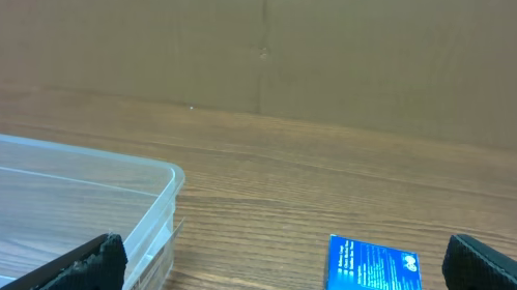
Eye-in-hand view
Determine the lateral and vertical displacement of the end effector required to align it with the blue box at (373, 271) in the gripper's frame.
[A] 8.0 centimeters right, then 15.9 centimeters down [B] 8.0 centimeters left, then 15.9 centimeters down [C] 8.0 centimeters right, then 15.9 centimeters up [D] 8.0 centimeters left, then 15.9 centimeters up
[A] 8.0 centimeters right, then 15.9 centimeters down

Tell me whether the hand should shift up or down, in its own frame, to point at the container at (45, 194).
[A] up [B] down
[B] down

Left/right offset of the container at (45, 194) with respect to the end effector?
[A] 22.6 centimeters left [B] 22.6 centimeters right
[A] 22.6 centimeters left

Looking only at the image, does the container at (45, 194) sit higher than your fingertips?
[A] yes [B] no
[A] yes

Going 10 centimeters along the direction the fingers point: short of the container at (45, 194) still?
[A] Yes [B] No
[A] Yes

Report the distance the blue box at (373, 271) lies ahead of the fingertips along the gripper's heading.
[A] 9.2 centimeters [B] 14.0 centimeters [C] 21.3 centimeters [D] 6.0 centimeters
[B] 14.0 centimeters

